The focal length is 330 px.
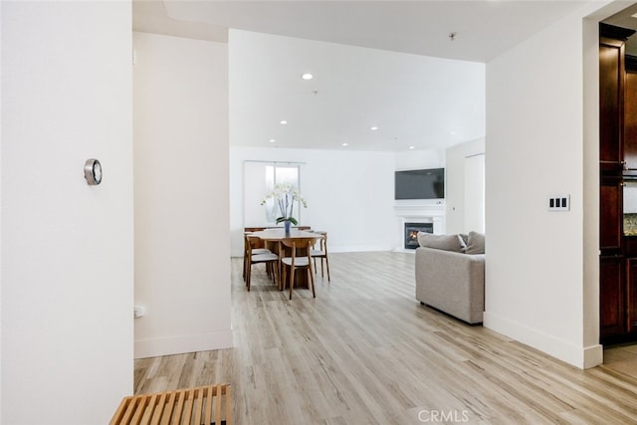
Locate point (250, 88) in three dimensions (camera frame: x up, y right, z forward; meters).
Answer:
(1.59, -0.87, 4.23)

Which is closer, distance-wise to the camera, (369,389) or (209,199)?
(369,389)

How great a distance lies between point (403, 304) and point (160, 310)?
2529 mm

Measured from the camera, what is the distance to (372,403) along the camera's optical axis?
71.8 inches

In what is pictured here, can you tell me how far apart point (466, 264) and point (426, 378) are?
4.33 feet

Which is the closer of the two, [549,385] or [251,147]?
[549,385]

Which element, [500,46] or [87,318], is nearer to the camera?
[87,318]

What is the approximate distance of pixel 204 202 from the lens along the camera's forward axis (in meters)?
2.60

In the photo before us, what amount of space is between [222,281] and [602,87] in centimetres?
319

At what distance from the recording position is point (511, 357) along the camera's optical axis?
2395 mm

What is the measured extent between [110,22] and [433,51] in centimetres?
241

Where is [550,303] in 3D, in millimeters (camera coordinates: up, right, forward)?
(-667, 1710, 2443)

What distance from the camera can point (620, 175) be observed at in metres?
2.50

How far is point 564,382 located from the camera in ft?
6.70

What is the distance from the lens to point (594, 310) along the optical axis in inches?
90.1

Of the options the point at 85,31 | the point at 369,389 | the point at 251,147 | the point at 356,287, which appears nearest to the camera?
the point at 85,31

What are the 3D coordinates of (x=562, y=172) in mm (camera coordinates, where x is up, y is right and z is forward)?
(282, 1732, 2354)

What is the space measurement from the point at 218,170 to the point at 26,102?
5.93 ft

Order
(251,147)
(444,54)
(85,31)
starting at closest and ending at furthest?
(85,31)
(444,54)
(251,147)

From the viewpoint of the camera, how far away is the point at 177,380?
210cm

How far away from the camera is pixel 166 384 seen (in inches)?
80.8

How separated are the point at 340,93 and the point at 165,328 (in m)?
3.41

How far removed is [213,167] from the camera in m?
2.61
